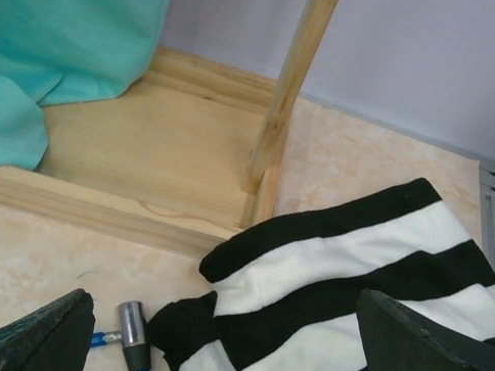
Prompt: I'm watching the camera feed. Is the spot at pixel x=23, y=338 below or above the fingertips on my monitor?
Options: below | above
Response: below

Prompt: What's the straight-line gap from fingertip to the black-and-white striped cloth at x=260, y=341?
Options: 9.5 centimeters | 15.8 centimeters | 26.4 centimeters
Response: 26.4 centimeters

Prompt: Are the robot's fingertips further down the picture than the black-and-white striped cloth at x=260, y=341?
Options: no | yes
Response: no

